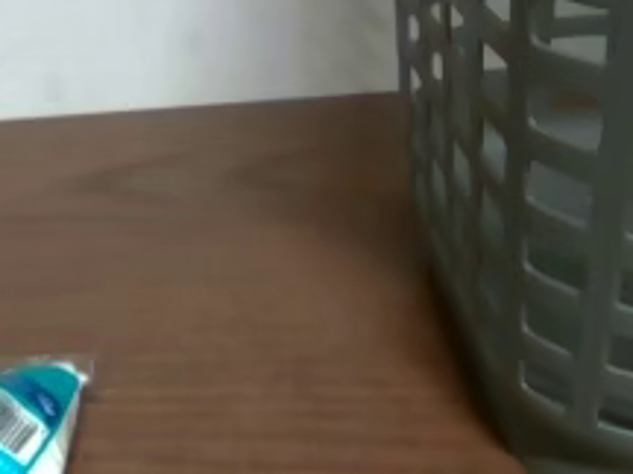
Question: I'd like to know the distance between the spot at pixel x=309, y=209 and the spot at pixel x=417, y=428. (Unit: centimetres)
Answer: ~16.9 centimetres.

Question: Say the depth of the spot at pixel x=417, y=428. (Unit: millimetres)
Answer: ~361 millimetres.

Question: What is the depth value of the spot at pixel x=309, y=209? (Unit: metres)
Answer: ~0.502 metres.

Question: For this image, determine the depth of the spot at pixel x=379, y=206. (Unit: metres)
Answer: ~0.506 metres.

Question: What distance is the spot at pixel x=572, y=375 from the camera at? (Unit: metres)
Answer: ~0.292 metres.

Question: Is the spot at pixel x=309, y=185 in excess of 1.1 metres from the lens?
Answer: Nope.

